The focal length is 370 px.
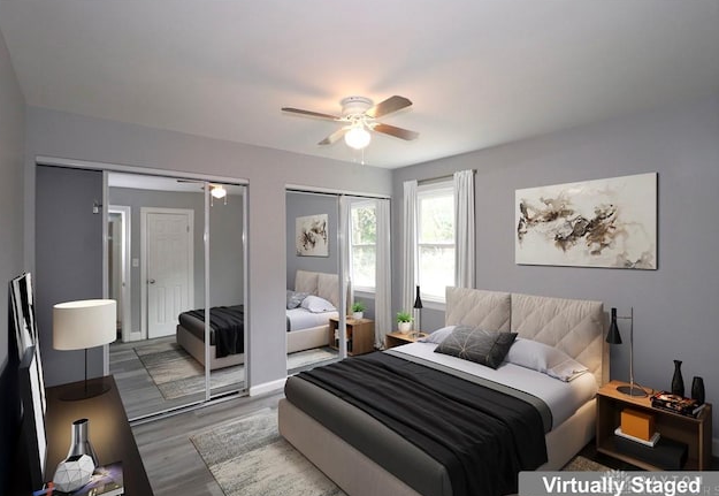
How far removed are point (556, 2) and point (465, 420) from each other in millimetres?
2219

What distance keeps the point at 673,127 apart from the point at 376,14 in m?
2.62

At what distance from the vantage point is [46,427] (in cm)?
200

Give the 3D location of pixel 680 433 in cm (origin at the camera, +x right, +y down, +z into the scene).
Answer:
(237, 137, 273)

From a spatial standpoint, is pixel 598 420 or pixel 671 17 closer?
pixel 671 17

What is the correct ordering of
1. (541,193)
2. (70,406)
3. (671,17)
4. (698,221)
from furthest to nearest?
(541,193)
(698,221)
(70,406)
(671,17)

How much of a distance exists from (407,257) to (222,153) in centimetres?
262

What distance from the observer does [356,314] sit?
16.5ft

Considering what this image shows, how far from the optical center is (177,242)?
3609 millimetres

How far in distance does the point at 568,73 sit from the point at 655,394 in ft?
7.87

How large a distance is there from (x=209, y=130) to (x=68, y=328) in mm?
1993

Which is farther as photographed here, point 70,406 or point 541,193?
point 541,193

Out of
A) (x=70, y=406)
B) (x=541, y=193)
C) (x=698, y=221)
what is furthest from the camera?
(x=541, y=193)

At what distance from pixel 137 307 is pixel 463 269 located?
134 inches

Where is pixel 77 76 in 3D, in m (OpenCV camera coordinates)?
(-1.80, -1.09, 2.36)

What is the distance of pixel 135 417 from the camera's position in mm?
3318

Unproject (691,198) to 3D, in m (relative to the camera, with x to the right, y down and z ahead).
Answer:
(2.51, -0.37, 2.78)

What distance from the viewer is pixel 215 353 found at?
3805mm

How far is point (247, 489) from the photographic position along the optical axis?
7.94 feet

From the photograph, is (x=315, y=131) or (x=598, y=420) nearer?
(x=598, y=420)

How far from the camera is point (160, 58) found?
2.12 meters

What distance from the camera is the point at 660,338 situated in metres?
2.95

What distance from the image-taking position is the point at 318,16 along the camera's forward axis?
5.68ft
